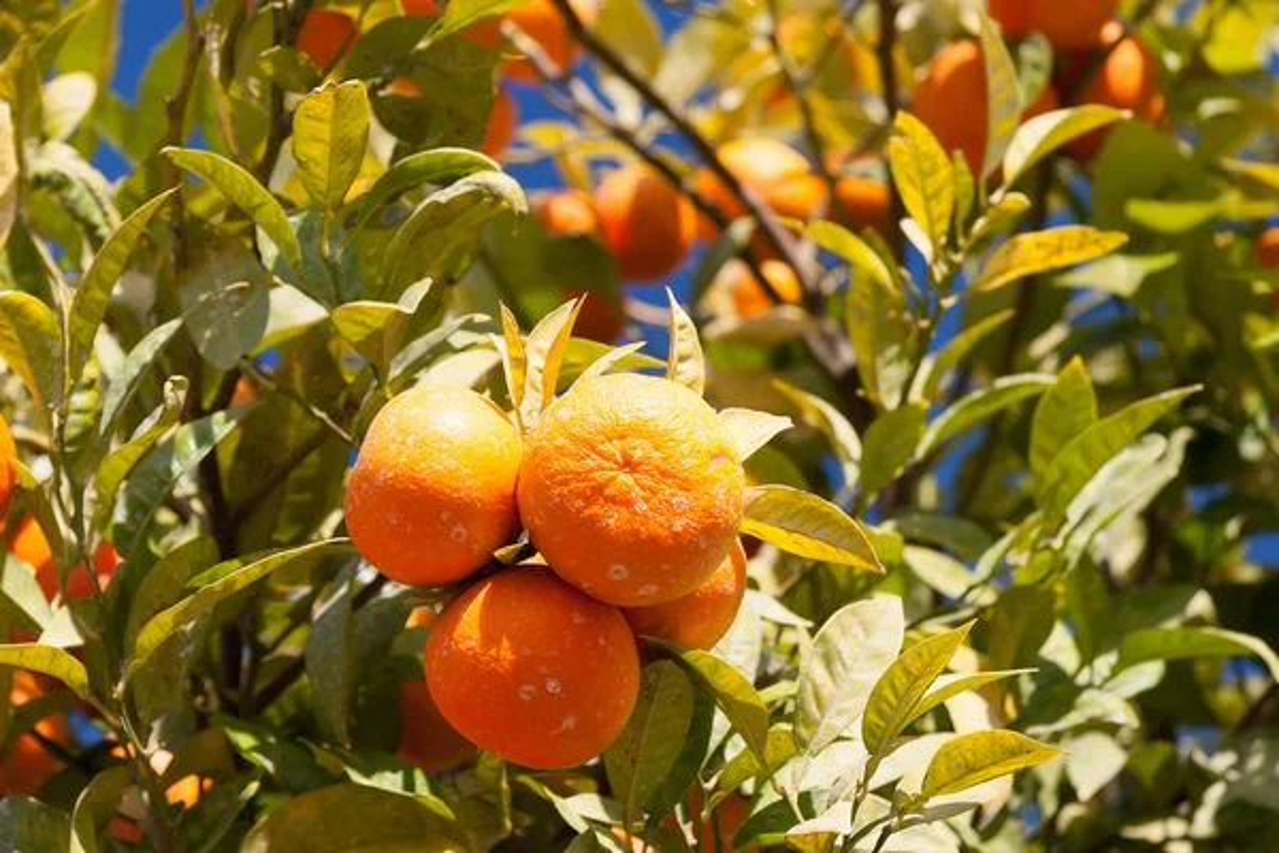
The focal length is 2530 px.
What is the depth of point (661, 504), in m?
0.783
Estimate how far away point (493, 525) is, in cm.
81.4
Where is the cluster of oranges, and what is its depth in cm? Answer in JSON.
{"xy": [589, 570], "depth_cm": 79.0}
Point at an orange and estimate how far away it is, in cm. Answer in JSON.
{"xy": [632, 489], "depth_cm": 78.4}
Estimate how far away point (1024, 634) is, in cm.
103.0
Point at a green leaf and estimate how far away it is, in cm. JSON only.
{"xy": [220, 593], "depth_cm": 83.1}
